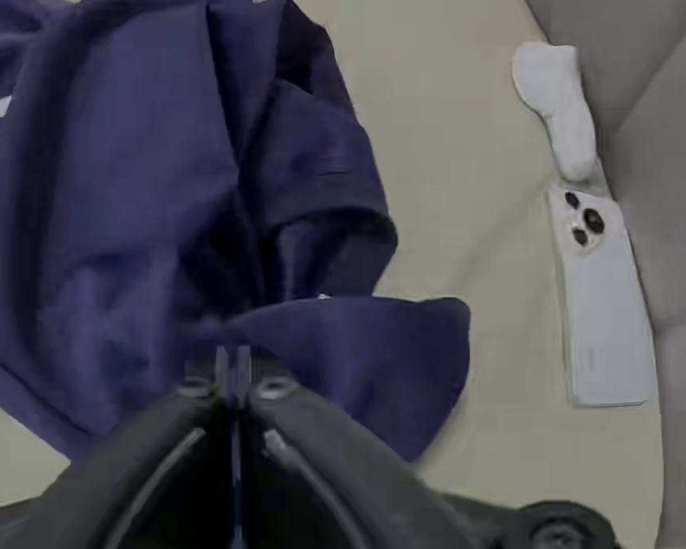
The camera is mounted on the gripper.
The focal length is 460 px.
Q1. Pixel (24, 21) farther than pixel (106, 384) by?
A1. about 2.5 inches

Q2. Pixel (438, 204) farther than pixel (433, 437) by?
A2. about 2.7 inches

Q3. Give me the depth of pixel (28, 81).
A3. about 8.1 inches

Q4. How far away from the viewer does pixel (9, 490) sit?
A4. about 7.0 inches

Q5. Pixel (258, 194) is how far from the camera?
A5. about 9.3 inches

